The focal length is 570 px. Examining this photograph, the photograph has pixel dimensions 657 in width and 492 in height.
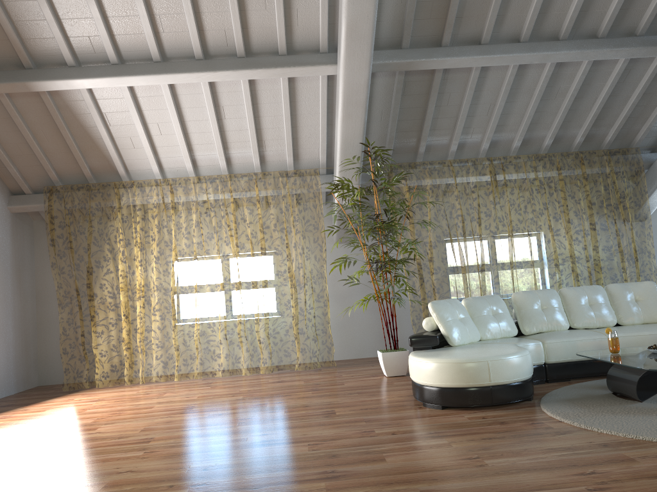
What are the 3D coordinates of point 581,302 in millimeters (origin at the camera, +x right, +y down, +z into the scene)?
(2432, 539, 5467)

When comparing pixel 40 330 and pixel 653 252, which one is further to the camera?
pixel 653 252

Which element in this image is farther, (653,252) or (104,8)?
(653,252)

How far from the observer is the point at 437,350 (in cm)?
471

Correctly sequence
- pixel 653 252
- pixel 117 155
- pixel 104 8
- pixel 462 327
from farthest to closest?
pixel 653 252
pixel 117 155
pixel 104 8
pixel 462 327

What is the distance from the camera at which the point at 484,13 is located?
5.78 meters

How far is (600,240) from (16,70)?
35.7 ft

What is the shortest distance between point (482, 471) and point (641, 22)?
5.43 meters

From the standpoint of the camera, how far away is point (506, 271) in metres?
11.9

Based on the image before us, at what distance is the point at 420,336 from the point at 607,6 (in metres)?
4.00

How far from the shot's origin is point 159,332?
1515 cm

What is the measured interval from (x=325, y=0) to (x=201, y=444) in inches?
161

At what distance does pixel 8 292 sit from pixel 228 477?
5.53 meters

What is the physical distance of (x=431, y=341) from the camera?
466 centimetres

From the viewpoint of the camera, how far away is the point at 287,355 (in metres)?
14.0

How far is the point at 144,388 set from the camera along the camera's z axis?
21.8ft

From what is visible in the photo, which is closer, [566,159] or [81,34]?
[81,34]

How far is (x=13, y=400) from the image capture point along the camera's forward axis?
6.55 meters

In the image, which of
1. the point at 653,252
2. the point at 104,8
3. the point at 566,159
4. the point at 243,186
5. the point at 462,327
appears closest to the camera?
the point at 462,327

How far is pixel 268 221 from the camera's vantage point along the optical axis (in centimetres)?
1462

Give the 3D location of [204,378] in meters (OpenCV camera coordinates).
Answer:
(-1.54, 1.66, 7.10)

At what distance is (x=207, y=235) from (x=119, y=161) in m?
8.17

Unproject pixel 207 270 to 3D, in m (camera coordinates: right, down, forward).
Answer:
(-3.20, 0.64, 15.03)
